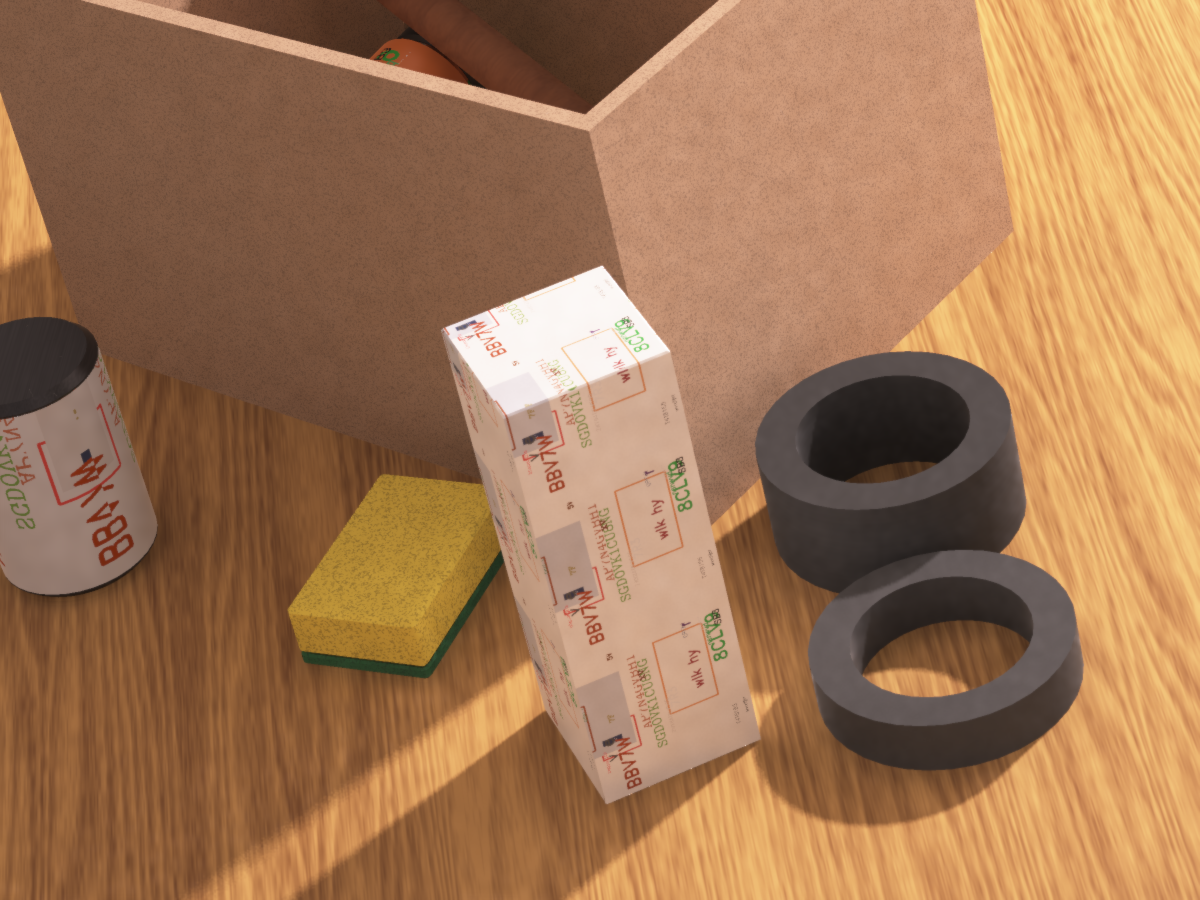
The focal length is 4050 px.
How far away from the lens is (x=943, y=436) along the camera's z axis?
1.780 meters

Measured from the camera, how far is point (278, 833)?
168.2cm

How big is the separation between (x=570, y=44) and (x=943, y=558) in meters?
0.448

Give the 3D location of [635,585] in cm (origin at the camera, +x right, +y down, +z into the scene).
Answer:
(1.4, 5.4, 160.2)

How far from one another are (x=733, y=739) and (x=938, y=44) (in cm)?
36.3

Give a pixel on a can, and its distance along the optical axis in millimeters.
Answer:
[65,465], 1798 millimeters

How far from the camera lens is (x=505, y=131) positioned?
168.7cm

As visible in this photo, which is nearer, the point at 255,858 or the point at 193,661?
the point at 255,858

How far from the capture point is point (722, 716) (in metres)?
1.653

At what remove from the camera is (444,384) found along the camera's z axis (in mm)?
1825

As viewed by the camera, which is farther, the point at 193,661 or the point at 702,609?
the point at 193,661

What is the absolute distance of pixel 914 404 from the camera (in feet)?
5.829

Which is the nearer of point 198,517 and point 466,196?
point 466,196

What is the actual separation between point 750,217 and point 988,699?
0.842 feet

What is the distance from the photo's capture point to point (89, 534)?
1.821 metres

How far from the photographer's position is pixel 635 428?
5.129ft

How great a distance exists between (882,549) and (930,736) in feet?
0.379

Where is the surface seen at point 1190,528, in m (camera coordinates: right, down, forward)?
(0.251, 0.033, 1.722)
